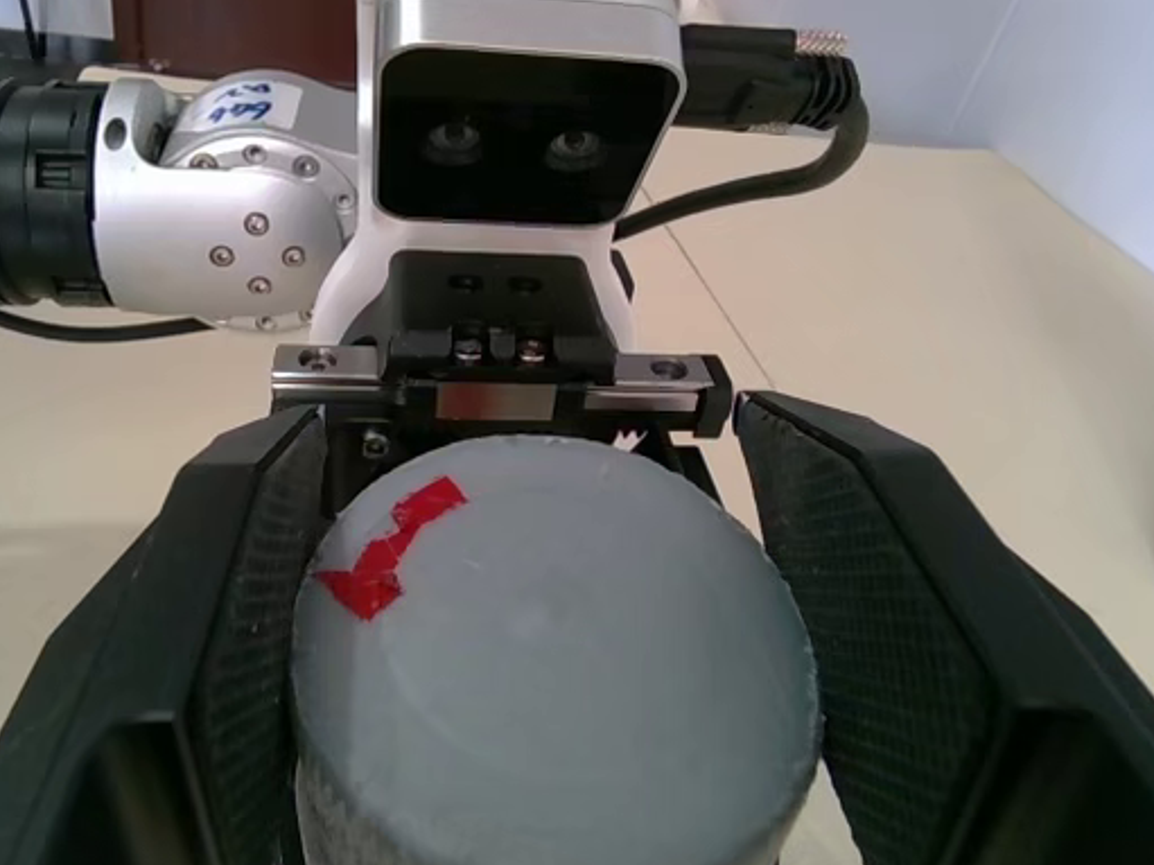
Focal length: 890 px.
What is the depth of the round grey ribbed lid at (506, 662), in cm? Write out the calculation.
Real size ≈ 4.5 cm
Edges: (294, 662), (811, 662)
Apparent size = 811 − 294 = 517 px
Depth = focal length × real size ÷ apparent size = 890 × 4.5 ÷ 517 = 7.7 cm
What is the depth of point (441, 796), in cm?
6.7
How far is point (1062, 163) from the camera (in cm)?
76.5
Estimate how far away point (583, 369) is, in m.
0.134
